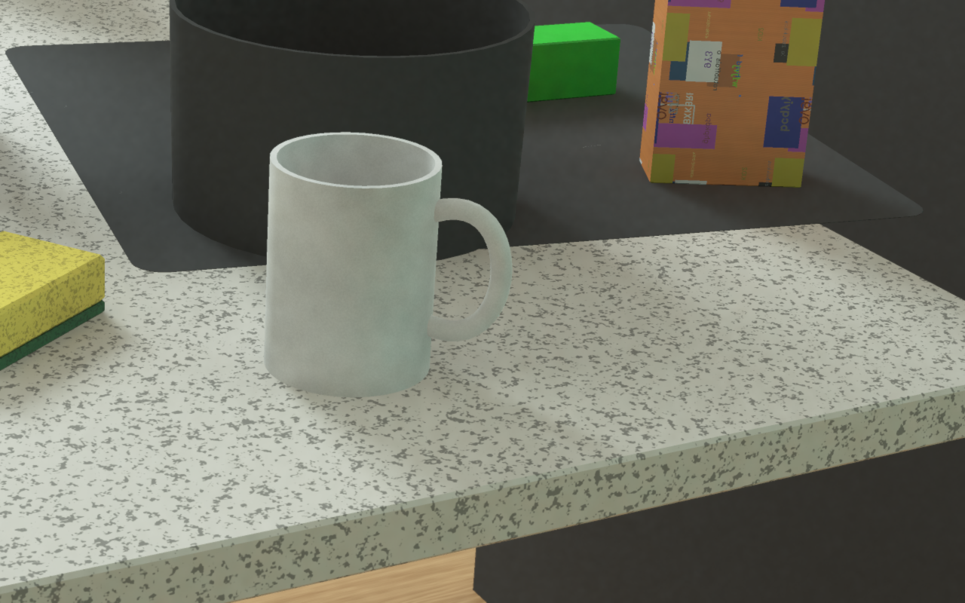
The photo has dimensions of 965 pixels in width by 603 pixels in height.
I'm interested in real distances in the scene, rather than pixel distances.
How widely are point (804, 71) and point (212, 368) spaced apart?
0.45 m

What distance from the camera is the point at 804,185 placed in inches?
51.96

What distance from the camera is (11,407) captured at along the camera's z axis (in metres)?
0.97

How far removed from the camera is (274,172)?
98.1cm

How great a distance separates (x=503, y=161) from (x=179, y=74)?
0.590 feet

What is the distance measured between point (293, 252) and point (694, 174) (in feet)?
1.28

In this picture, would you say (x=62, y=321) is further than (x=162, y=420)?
Yes

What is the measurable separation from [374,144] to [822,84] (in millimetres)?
800

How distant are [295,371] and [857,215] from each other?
41.9 centimetres

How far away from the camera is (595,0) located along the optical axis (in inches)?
79.66

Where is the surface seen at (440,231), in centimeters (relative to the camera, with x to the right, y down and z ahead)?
(-2.2, -3.7, 115.8)

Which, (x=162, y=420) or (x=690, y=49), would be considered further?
(x=690, y=49)

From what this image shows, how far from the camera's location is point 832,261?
1203mm

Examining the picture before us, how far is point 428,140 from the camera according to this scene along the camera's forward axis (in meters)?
1.13

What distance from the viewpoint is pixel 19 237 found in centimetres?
107.4

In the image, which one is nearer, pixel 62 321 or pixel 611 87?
pixel 62 321

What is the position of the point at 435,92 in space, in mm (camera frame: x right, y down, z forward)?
(-24, -108, 1122)

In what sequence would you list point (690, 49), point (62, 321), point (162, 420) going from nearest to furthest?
point (162, 420) < point (62, 321) < point (690, 49)

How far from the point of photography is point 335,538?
35.16 inches

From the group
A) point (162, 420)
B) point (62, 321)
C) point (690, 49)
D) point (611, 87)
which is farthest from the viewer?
point (611, 87)

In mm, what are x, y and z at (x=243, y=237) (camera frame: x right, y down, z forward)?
(-127, -34, 1156)

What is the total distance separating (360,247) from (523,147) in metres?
0.40

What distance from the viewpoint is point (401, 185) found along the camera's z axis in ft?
3.17
